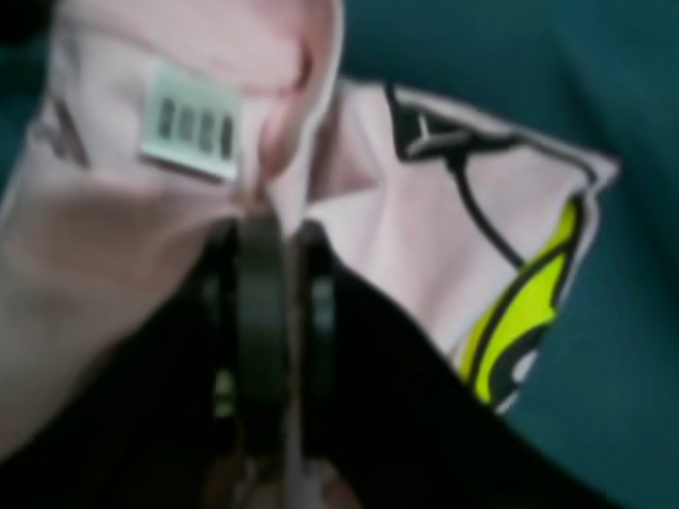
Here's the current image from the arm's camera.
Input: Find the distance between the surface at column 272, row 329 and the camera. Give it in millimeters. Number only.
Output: 90
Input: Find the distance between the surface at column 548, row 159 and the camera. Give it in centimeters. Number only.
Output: 14.2
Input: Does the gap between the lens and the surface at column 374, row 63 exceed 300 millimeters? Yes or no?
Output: no
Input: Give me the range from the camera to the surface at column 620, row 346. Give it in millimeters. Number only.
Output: 131
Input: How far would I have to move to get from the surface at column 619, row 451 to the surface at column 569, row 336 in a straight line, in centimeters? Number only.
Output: 2.7
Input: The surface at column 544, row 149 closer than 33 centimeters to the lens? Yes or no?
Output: yes
